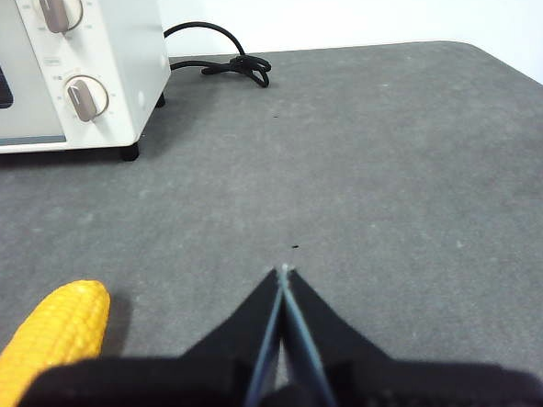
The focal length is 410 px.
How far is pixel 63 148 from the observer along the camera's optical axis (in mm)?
400

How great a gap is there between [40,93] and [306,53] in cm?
47.0

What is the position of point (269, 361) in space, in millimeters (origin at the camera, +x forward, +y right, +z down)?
(99, 0, 38)

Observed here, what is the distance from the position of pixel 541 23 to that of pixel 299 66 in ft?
1.55

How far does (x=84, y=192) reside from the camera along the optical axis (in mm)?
389

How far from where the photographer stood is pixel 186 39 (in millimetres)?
727

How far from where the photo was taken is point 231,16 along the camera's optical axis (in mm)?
705

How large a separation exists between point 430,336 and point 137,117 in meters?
0.32

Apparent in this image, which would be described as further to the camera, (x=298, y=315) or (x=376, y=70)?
(x=376, y=70)

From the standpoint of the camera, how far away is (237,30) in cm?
71.9

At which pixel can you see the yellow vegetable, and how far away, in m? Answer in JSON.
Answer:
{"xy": [54, 337], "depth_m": 0.211}

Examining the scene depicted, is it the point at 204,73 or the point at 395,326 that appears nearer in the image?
the point at 395,326

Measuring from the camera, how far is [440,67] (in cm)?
63.4

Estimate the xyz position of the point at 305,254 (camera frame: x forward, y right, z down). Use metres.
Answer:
(0.307, 0.025, 0.038)

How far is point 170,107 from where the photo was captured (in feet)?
1.79

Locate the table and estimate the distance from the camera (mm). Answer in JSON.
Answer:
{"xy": [399, 162], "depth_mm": 409}

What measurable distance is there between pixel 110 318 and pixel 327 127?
1.036 ft

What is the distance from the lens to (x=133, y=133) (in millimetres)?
398

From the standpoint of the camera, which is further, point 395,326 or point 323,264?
point 323,264
